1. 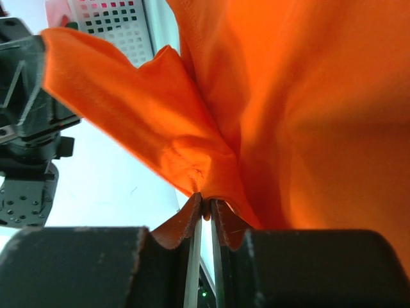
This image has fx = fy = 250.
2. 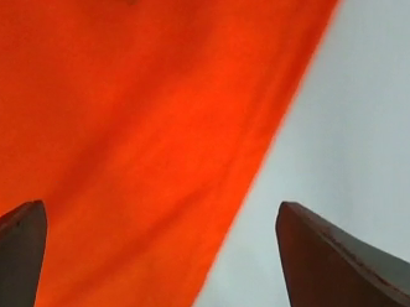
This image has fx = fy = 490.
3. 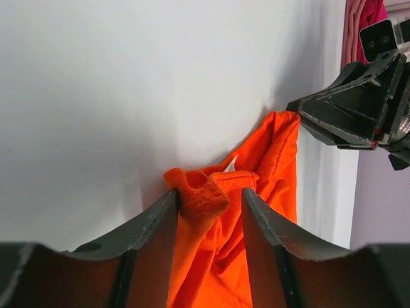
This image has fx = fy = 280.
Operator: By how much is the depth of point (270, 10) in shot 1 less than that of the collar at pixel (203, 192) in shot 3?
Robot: 3.2 centimeters
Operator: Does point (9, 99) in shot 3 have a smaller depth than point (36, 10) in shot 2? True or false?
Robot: true
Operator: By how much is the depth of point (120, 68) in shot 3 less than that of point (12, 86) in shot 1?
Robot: 6.4 centimeters
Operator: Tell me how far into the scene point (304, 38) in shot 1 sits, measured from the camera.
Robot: 10.6 centimeters
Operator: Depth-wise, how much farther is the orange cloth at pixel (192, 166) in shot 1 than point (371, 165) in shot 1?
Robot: 7.8 centimeters
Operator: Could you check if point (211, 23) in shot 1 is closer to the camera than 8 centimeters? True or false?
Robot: false
